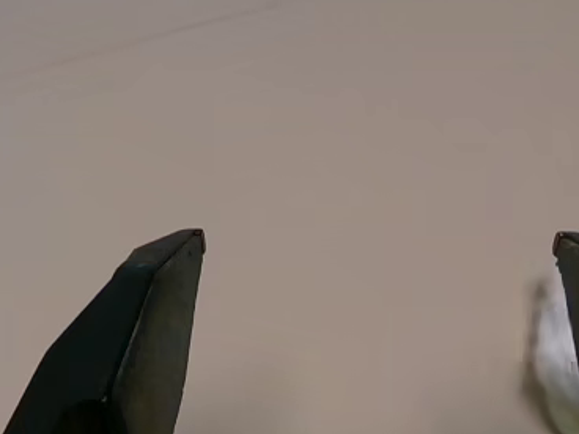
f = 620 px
The spot at pixel (49,3) lies at roughly 45 cm from the camera.
Measured from the camera, the spot at pixel (339,241) sits behind the spot at pixel (197,412) by 5 cm.
As far as I can tell, the spot at pixel (66,183) is 28 cm from the camera.
Between the spot at pixel (383,107) and the spot at pixel (309,195), the greater distance from the camera belongs to the spot at pixel (383,107).
The range from the camera to the spot at pixel (359,286) is 22 cm.
